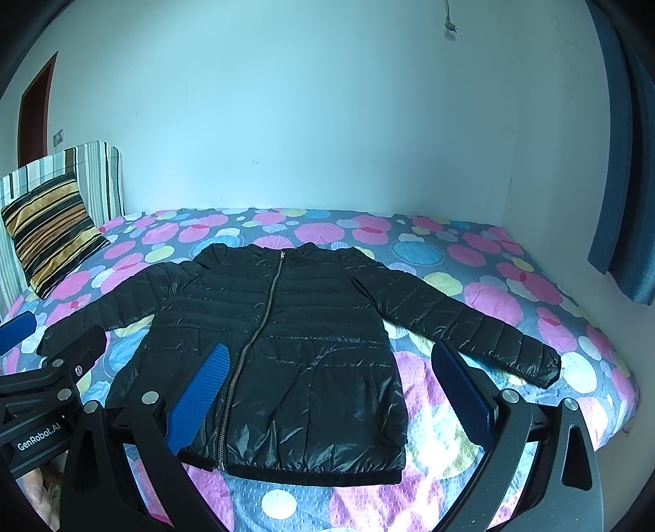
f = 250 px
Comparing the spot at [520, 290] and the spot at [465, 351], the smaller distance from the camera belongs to the spot at [465, 351].
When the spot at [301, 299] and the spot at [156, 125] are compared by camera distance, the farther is the spot at [156, 125].
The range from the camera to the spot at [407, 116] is 30.7 inches.
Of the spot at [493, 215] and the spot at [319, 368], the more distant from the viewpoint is the spot at [493, 215].
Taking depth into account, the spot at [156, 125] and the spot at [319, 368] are 46.5 inches apart.
